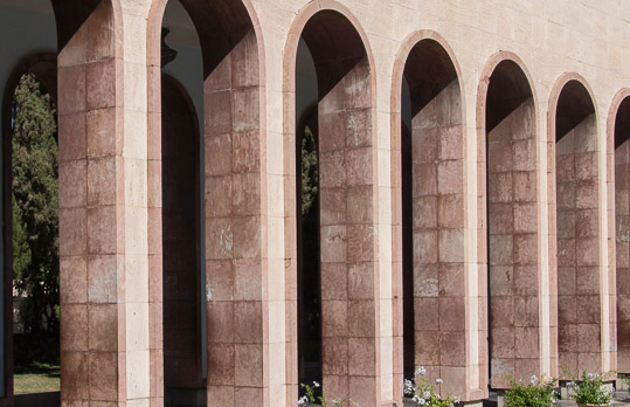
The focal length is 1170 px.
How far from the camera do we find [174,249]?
19.2 metres

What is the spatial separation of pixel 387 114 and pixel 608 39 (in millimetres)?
7106

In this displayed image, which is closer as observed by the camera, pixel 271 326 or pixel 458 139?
pixel 271 326

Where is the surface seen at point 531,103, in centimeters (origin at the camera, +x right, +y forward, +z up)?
(342, 1857, 158)

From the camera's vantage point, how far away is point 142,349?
11814 millimetres

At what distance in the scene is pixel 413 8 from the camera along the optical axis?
15999mm

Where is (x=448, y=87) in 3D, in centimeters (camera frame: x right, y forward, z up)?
(191, 1687, 167)

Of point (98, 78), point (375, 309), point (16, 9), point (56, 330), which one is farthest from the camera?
point (56, 330)

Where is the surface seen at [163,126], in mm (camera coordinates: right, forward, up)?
(-2546, 19651, 1283)

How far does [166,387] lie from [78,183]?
27.0ft

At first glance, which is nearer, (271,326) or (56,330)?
(271,326)

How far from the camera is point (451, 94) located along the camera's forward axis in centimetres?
1685

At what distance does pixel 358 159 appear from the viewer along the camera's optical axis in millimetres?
15126

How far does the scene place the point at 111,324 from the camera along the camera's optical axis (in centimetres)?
1156

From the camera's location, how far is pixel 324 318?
1523 cm

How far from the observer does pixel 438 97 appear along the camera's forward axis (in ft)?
55.7

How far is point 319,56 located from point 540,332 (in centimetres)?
604

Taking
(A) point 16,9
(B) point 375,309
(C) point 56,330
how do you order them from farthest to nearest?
(C) point 56,330
(A) point 16,9
(B) point 375,309

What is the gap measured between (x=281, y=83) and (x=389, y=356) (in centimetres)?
390

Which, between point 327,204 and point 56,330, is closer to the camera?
point 327,204

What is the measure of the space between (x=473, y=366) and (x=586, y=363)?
4447 millimetres

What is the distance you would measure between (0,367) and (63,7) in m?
6.72

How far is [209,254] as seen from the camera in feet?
44.8
